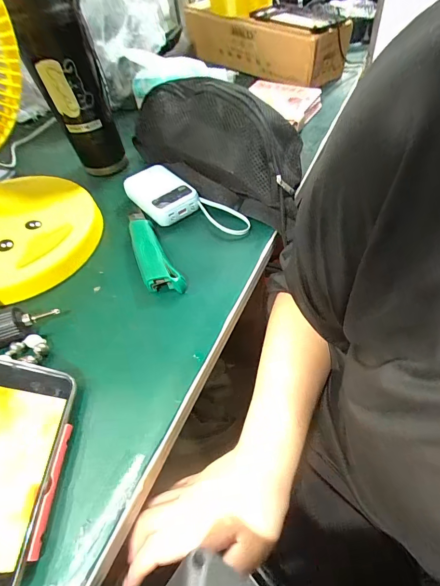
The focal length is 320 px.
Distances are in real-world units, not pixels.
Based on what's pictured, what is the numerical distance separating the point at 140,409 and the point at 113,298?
141mm

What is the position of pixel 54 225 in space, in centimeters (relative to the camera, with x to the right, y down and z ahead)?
(-19.5, -7.2, 44.1)

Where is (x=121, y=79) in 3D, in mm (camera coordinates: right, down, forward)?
(-160, -351, 663)

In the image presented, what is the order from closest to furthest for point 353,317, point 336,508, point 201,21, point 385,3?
1. point 353,317
2. point 336,508
3. point 385,3
4. point 201,21

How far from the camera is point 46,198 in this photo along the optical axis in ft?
1.540

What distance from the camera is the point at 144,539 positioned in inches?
9.22

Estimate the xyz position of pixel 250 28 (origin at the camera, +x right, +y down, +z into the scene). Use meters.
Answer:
(0.065, -0.453, 0.672)

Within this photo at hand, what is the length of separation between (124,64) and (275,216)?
430 mm

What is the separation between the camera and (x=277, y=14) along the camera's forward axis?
684 mm

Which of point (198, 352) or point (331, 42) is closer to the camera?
point (198, 352)

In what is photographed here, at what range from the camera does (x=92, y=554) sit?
21.1cm

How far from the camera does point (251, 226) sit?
1.396ft

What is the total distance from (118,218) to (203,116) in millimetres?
168

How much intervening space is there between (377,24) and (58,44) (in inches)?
19.63

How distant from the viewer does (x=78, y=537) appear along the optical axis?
22.0cm

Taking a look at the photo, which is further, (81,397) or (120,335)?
(120,335)

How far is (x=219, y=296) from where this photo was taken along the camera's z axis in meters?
0.367

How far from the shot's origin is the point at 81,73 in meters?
0.472

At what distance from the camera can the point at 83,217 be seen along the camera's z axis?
458 millimetres

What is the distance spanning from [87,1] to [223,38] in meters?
0.229

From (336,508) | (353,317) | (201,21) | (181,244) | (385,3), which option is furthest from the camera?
(201,21)

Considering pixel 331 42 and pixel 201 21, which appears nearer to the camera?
pixel 331 42

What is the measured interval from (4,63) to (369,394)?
409 millimetres
